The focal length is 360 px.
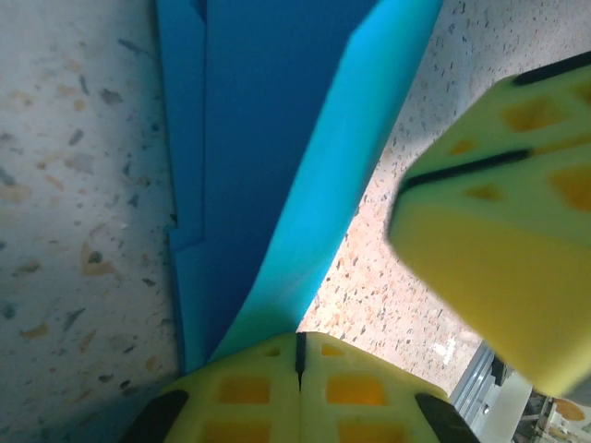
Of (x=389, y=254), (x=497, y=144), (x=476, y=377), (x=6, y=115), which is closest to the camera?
(x=6, y=115)

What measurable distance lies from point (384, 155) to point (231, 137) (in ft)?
0.20

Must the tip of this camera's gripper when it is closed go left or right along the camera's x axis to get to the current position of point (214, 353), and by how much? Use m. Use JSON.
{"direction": "left", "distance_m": 0.018}

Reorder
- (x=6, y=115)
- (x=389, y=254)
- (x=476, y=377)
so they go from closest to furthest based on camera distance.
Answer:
(x=6, y=115)
(x=389, y=254)
(x=476, y=377)

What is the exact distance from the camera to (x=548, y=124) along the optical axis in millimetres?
67

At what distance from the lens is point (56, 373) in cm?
5.4

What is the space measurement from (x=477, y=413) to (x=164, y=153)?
0.39 m

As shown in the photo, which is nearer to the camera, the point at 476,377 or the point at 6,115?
the point at 6,115

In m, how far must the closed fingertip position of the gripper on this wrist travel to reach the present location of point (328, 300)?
0.02

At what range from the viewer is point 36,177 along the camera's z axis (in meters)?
0.05

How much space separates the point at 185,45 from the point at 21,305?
0.04m

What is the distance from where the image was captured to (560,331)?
0.05m

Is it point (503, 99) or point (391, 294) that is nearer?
point (503, 99)

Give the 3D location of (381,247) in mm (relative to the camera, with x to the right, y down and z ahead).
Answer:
(29, 9, 119)

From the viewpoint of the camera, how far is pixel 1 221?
0.146 ft

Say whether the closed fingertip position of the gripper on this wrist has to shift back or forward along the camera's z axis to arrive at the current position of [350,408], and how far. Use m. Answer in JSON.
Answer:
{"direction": "back", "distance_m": 0.034}

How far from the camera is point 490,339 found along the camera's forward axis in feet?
0.20

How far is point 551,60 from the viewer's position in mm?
223

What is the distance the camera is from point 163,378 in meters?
0.07

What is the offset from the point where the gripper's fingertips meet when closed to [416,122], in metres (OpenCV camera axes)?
(0.038, -0.066, 0.023)

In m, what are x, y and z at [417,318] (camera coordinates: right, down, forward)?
(0.055, 0.044, 0.162)

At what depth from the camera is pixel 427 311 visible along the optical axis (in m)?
0.17

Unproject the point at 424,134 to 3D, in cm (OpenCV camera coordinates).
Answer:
(4.4, -2.9, 12.1)

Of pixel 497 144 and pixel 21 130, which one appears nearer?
pixel 21 130

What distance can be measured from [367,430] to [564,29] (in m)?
0.28

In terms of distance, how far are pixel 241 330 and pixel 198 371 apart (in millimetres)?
11

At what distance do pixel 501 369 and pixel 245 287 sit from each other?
14.48 inches
